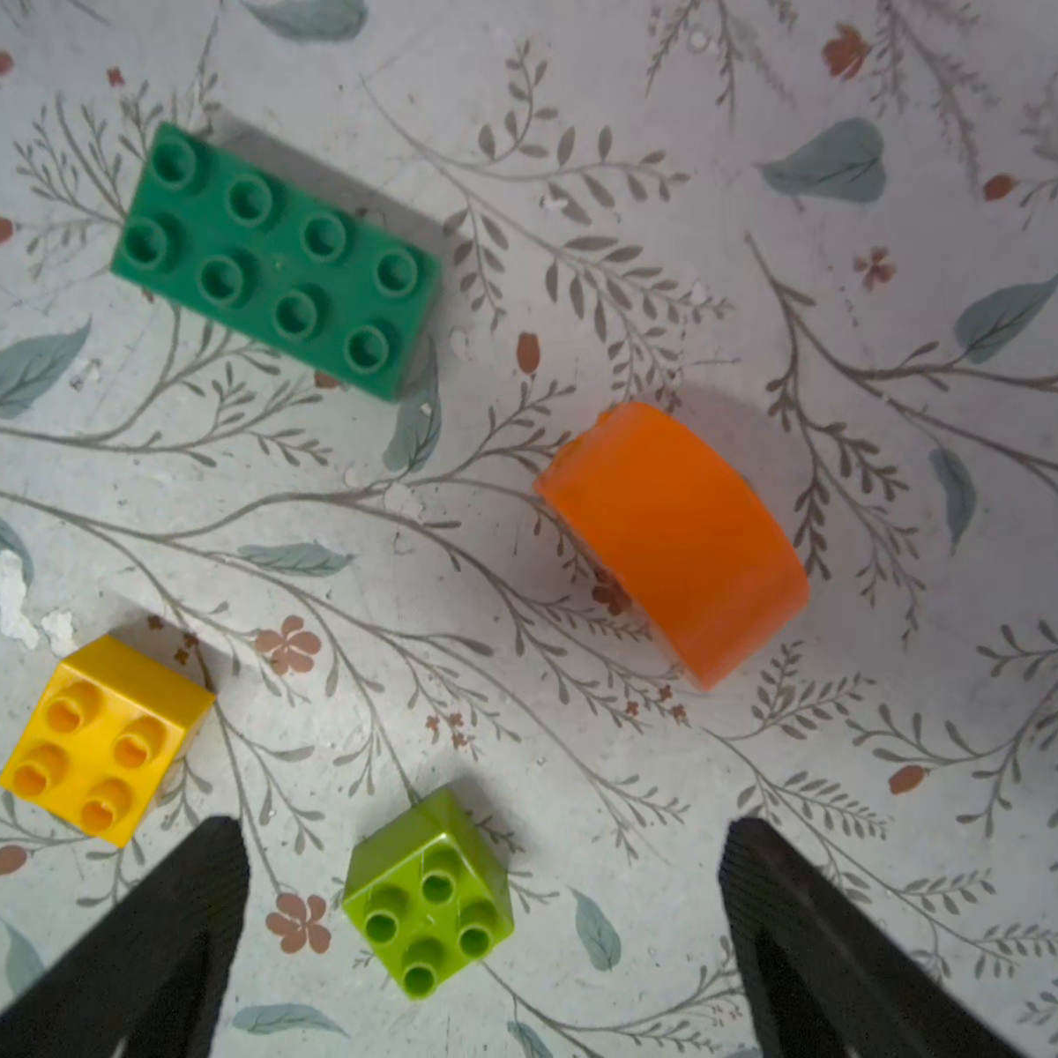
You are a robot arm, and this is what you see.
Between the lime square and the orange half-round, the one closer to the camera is the orange half-round.
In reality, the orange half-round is 32 millimetres wide.
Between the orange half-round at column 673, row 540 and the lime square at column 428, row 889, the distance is 98 millimetres.
